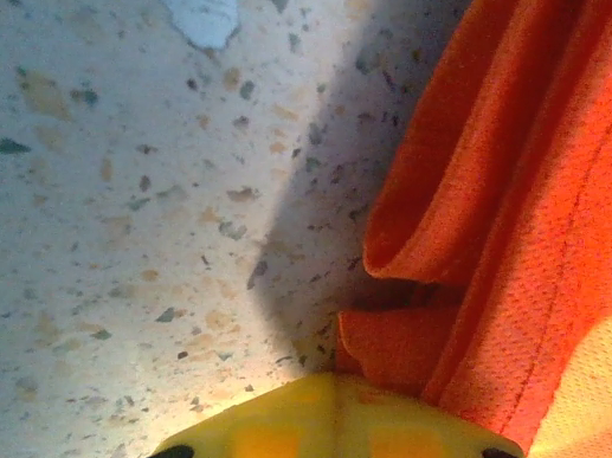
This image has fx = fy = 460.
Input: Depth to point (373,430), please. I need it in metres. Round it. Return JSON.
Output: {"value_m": 0.07}
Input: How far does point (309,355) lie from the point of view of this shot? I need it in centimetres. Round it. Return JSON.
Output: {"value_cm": 8}
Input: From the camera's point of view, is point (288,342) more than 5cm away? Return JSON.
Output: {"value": true}
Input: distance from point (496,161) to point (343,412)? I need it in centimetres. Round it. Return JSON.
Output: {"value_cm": 4}
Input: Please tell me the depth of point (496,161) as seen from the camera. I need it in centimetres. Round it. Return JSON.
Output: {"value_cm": 6}
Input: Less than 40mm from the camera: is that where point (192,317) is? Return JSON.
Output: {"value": false}
